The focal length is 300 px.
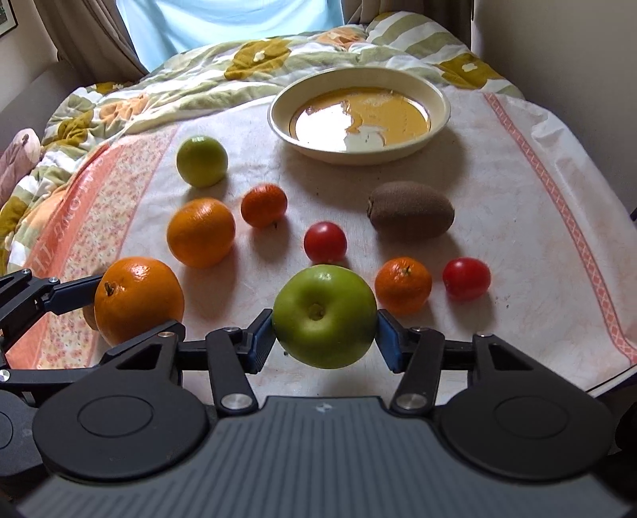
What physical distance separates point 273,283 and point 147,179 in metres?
0.243

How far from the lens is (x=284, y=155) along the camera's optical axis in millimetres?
306

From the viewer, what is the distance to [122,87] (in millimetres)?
1120

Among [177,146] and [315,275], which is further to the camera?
[177,146]

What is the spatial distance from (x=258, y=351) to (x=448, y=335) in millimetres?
131

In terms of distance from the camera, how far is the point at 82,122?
0.818 meters

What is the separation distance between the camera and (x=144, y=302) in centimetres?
13.7

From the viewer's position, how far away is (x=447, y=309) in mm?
190

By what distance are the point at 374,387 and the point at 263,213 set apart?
0.154 metres

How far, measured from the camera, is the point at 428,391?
0.061m

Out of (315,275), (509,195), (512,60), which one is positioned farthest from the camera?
(512,60)

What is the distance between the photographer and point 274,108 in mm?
305

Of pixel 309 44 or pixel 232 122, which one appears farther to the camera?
pixel 309 44

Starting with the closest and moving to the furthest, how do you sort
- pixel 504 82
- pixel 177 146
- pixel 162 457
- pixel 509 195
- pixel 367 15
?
1. pixel 162 457
2. pixel 509 195
3. pixel 177 146
4. pixel 504 82
5. pixel 367 15

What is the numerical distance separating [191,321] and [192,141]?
0.575 feet

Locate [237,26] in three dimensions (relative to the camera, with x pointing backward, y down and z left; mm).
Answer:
(-1173, -1136, 436)

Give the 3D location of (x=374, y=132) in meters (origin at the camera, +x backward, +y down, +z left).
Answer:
(-0.298, -0.122, -0.056)

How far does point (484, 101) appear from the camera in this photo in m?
0.322

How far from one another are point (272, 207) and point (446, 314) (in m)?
0.154

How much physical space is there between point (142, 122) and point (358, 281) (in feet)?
3.269

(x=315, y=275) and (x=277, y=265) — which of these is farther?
(x=277, y=265)

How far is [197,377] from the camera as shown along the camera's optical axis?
183 mm

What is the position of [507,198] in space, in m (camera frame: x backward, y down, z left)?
(-0.236, -0.045, -0.173)
